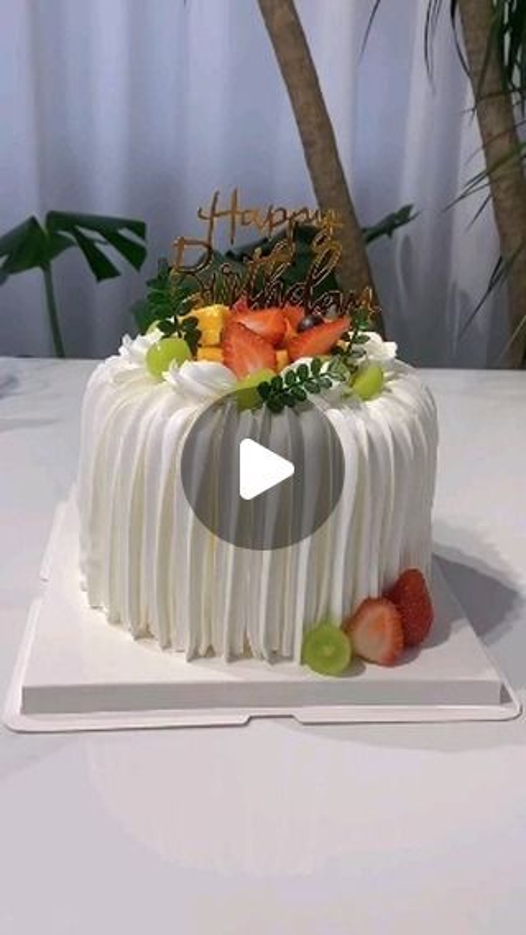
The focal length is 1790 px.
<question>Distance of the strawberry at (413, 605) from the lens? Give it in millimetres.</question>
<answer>925 millimetres.</answer>
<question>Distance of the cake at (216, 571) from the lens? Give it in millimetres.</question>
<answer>903 millimetres.</answer>
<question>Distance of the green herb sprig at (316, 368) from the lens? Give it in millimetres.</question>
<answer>904 millimetres.</answer>
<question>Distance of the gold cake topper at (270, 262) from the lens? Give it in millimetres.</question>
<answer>974 millimetres.</answer>
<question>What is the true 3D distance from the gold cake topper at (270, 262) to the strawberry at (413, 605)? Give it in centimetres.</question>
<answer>20.4 centimetres.</answer>
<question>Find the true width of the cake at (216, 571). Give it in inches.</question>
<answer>7.9 inches.</answer>
